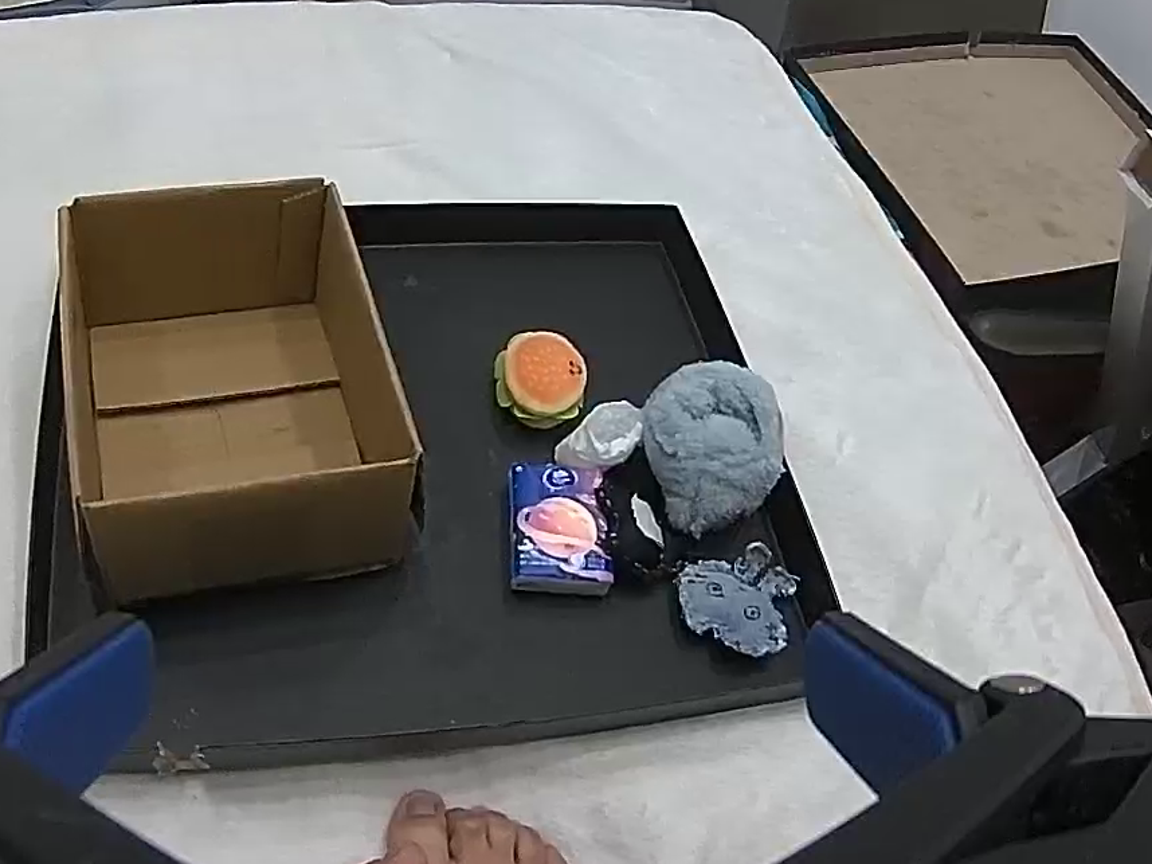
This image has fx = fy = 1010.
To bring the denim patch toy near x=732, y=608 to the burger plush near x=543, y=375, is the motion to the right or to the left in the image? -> left
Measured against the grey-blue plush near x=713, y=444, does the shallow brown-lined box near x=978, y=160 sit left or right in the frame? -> right
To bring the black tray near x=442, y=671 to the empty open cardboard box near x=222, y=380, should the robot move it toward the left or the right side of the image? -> left
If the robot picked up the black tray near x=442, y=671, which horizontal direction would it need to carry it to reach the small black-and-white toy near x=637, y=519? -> right
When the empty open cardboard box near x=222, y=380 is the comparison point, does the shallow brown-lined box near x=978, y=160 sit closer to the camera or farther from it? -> farther
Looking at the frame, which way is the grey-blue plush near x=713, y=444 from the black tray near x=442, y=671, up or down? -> up
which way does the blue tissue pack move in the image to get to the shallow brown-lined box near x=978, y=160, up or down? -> up
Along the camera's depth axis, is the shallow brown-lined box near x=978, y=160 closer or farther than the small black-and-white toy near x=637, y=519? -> farther
